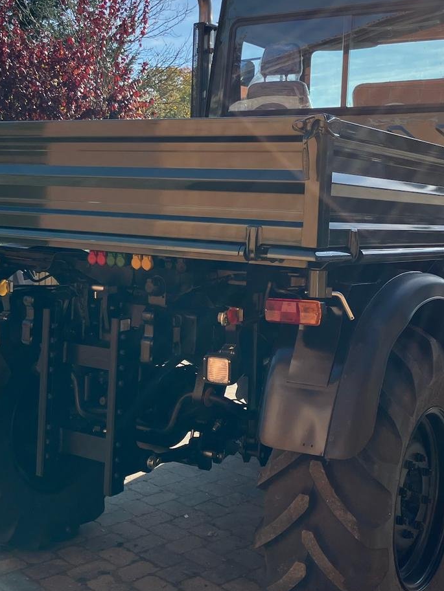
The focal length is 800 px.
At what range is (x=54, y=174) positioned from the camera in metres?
3.12

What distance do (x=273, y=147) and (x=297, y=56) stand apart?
2564mm

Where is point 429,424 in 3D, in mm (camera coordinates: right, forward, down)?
(845, 3293, 525)

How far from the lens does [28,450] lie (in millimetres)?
3881

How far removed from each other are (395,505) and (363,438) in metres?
0.47

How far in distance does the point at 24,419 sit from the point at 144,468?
2.25 feet

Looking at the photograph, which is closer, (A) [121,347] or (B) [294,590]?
(B) [294,590]

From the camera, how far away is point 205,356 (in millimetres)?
3067

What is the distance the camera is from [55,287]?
358cm

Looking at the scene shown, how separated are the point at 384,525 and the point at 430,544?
2.52 feet

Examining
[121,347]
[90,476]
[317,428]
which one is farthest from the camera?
[90,476]

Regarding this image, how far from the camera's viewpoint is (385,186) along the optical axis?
2.86 m

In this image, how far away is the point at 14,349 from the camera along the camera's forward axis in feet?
12.0

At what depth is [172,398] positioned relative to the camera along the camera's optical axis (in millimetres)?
3711

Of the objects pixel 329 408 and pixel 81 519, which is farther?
pixel 81 519

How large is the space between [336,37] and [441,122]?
35.1 inches

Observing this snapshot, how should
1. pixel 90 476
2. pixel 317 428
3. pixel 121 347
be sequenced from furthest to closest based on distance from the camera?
1. pixel 90 476
2. pixel 121 347
3. pixel 317 428

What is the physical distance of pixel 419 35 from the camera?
4.44 metres

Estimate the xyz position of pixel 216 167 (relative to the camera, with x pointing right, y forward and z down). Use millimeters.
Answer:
(-18, 2707, -437)

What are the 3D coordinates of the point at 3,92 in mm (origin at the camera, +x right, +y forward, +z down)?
(-3342, 12053, -3114)

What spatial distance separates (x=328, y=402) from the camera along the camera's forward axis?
265 cm

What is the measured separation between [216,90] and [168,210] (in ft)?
8.67
